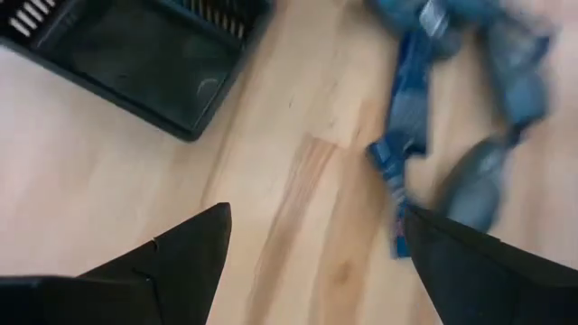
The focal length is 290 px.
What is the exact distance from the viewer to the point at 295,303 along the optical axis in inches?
8.41

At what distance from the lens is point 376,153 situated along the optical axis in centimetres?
24.4

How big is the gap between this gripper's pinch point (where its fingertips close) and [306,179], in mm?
123

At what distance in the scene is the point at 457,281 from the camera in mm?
77

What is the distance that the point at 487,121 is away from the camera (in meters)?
0.273

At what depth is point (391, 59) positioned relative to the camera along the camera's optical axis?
26.5 centimetres

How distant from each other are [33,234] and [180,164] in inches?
3.88

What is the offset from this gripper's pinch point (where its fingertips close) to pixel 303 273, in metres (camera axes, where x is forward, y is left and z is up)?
(0.110, 0.001, -0.063)

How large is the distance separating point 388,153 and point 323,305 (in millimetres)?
131

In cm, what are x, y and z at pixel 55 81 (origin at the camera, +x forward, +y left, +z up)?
(20.6, 16.8, 6.0)

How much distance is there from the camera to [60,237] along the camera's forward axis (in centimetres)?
18.8

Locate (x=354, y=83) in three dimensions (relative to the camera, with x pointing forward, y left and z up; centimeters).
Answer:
(25.4, -5.5, 7.1)

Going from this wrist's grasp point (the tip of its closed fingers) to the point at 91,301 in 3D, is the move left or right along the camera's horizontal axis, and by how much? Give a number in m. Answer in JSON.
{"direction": "left", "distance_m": 0.039}

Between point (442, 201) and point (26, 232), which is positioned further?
point (442, 201)

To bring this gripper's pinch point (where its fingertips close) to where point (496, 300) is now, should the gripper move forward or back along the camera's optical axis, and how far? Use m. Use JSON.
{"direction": "back", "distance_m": 0.045}

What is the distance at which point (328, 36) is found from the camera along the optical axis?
0.842ft

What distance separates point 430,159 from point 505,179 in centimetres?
7.7

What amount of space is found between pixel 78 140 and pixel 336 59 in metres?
0.209

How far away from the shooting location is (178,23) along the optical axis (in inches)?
9.07

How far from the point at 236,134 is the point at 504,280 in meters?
0.193

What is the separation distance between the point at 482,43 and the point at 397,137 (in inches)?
5.75

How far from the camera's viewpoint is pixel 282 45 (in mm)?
247

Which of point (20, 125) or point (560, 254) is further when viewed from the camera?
point (560, 254)

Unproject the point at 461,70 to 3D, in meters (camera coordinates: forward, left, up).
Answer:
(0.278, -0.162, 0.091)
